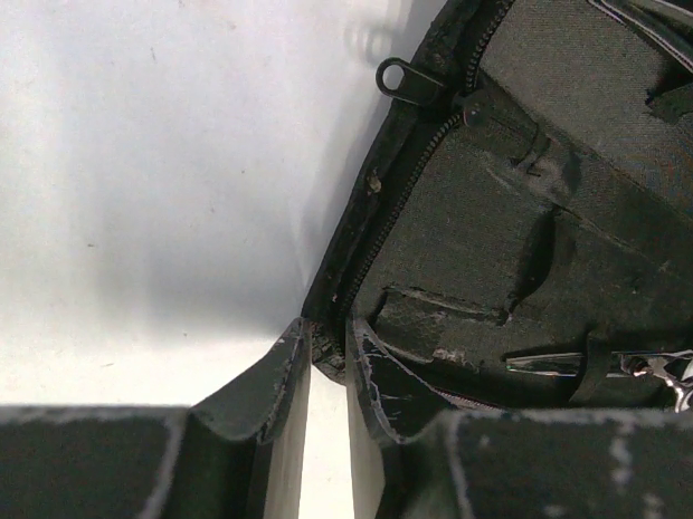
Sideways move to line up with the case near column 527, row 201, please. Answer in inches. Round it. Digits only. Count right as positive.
3

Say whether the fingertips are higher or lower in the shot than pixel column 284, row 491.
higher

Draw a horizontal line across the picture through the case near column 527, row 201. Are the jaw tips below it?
yes

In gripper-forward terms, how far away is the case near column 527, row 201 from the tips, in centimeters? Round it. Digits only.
4

